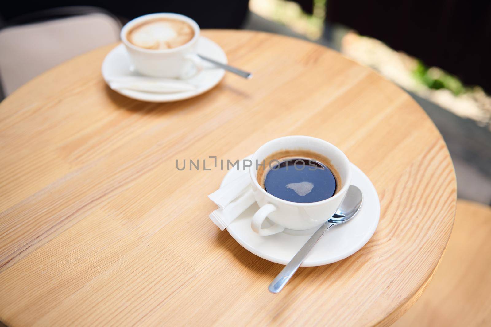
Query: Not the length, the width: how wide is the white saucer seen at (326, 245)? In centimeters, please. Round it.
Result: 14cm.
Query: Not the length, the width: how wide is the cup of black coffee seen at (298, 183)? In centimeters, please. Round it.
Result: 9cm.
Query: Not the length, the width: how wide is the white coffee cup seen at (291, 208)? In centimeters, please. Round it.
Result: 9cm.
